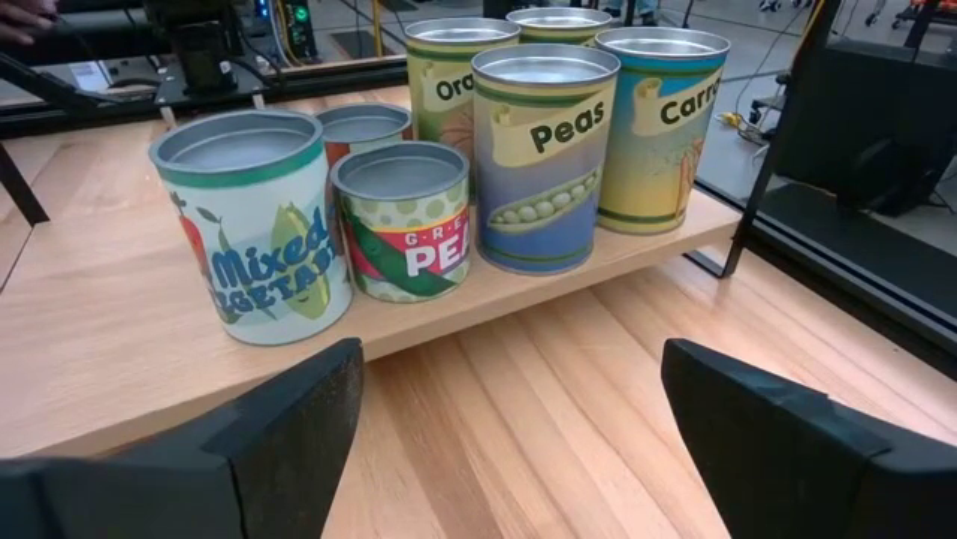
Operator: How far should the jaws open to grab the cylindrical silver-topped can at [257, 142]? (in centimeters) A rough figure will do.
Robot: 6 centimeters
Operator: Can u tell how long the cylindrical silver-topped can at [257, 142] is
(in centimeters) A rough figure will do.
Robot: 10 centimeters
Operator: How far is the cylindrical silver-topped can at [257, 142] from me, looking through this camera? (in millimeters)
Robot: 206 millimeters
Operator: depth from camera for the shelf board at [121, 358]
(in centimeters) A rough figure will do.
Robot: 21 centimeters
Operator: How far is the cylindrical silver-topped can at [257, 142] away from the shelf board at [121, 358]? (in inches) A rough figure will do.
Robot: 4 inches
